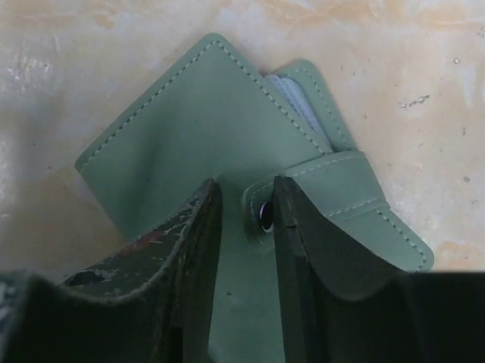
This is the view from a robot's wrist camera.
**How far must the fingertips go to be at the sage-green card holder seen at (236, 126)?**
I'd put it at 0.019 m.

